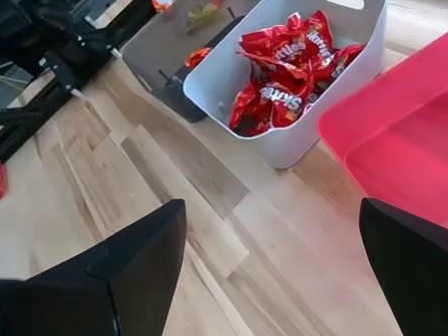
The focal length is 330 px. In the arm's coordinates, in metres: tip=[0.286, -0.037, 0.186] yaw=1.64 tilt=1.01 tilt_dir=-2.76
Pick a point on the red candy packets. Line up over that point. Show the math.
Red candy packets: pixel (285, 72)
Going straight down, the gripper lands at: (370, 300)
Gap right in the image ≈ -0.032 m
Gap up in the image ≈ 0.209 m
Image right, in the arm's axes = (cos(yaw), sin(yaw)) = (cos(1.64), sin(1.64)) = (-0.069, 0.998)
Image up, in the arm's axes = (-sin(yaw), cos(yaw)) = (-0.998, -0.069)
Move = gap right × image right + gap up × image up = -0.032 × (-0.069, 0.998) + 0.209 × (-0.998, -0.069) = (-0.206, -0.046) m
Target = tip + move = (0.286, -0.037) + (-0.206, -0.046) = (0.080, -0.083) m
Length of the move = √((-0.206)² + (-0.046)²) = 0.211 m
Lined up already (within 0.02 m)? 0.211 ≥ 0.02, so no
